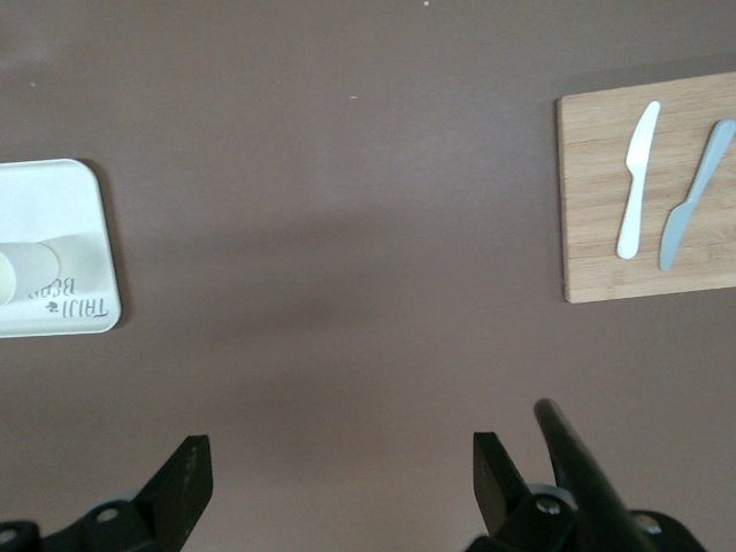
### Depth estimate for the cup at column 22, row 273, please.
(A) 57 cm
(B) 97 cm
(A)

### Guess how far the point at column 421, row 469 is from the lens.
(A) 37 cm
(B) 98 cm
(C) 60 cm
(D) 160 cm
(C)

### Check whether the distance from the camera to the point at column 451, row 278 exceeds 20 cm.
(A) No
(B) Yes
(B)

### What's the range from the camera to the point at column 168, row 191?
(A) 54 cm
(B) 314 cm
(C) 175 cm
(D) 97 cm
(A)

### closest to cam between the point at column 85, row 518 and the point at column 708, row 404?
(A) the point at column 708, row 404
(B) the point at column 85, row 518
(B)

### Estimate the distance that separates the cup at column 22, row 273 and the point at column 144, row 17.
(A) 4 cm
(B) 8 cm
(C) 35 cm
(D) 16 cm
(C)

### From the camera, how far is the point at column 266, row 326?
(A) 97 cm
(B) 57 cm
(B)

### How far are the point at column 421, row 469 and the point at column 451, row 278 from each other?
(A) 27 cm
(B) 37 cm
(A)

